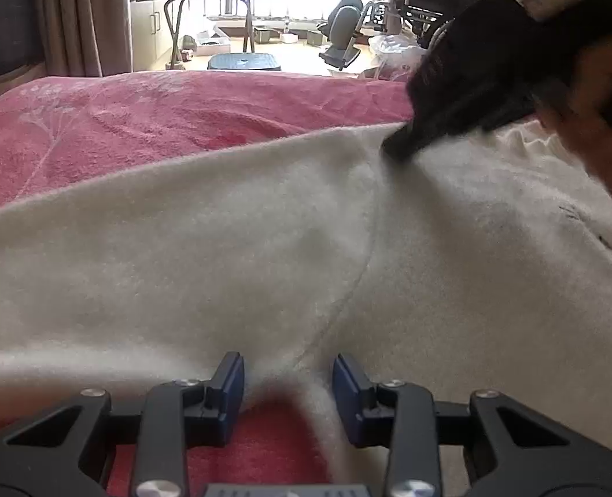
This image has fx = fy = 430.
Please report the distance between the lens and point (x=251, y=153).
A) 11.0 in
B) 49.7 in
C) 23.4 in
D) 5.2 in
A) 11.0 in
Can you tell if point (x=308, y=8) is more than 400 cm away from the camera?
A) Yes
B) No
B) No
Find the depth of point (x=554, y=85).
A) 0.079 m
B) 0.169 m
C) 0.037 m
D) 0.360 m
B) 0.169 m
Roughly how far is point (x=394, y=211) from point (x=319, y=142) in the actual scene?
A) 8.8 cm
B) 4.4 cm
A) 8.8 cm
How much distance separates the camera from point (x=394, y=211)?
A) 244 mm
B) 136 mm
A) 244 mm
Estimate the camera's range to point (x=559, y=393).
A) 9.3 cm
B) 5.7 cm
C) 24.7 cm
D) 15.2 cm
D) 15.2 cm
